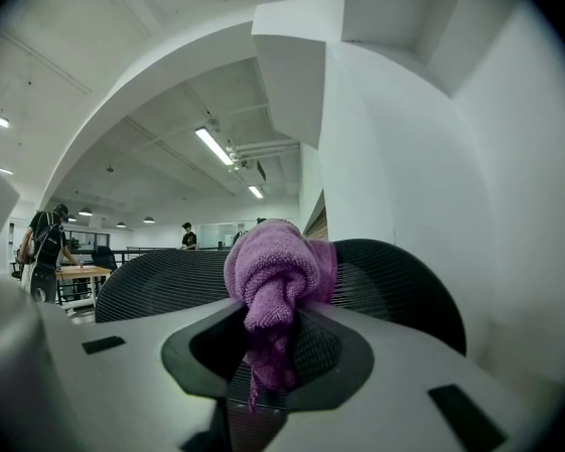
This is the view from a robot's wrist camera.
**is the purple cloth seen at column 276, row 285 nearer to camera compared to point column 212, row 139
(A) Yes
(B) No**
(A)

